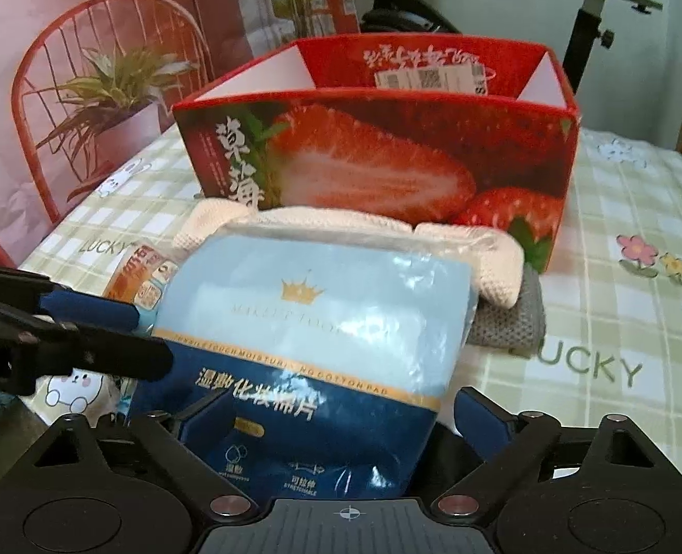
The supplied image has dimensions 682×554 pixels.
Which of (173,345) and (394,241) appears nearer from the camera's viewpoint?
(173,345)

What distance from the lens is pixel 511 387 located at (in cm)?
20.5

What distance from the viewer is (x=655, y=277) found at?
0.24 m

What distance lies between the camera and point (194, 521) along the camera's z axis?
0.05m

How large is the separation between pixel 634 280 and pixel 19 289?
41.8cm

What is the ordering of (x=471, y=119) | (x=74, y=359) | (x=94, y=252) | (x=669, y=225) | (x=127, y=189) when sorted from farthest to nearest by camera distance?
(x=127, y=189), (x=94, y=252), (x=669, y=225), (x=471, y=119), (x=74, y=359)

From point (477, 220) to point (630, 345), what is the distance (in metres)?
0.14

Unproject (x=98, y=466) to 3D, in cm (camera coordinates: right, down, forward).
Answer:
(-4.9, 3.7, 6.0)

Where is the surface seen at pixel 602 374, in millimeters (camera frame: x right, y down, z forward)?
(162, 58, 195)

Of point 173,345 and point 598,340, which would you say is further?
point 598,340

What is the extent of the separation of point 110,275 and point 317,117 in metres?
0.27

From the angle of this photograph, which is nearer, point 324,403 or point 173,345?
point 324,403

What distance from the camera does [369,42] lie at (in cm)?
39.4

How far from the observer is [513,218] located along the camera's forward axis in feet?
0.79

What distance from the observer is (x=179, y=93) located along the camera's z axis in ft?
2.20

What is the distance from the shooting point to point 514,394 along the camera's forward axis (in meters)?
0.20

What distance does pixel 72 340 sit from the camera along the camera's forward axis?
11.1 cm

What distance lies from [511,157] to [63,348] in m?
0.24

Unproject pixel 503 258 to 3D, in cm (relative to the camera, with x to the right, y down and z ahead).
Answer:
(9.4, -1.2, 21.0)

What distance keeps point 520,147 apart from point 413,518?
0.700ft

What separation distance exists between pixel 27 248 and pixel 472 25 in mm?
1413

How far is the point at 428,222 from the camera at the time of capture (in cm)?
27.3

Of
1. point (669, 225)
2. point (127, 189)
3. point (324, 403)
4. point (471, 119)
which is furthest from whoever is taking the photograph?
point (127, 189)
